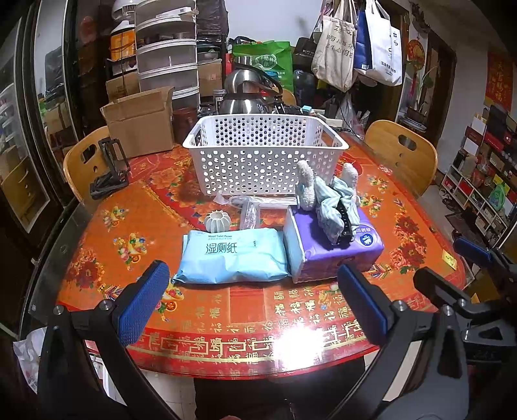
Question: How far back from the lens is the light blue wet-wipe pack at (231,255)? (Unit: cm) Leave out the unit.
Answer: 25.1

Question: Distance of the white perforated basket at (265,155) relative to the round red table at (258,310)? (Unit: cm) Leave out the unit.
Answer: 23.9

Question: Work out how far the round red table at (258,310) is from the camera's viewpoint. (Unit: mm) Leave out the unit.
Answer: 234

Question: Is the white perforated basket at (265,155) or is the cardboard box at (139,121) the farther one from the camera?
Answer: cardboard box

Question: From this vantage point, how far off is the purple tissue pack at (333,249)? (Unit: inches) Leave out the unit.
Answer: 8.5

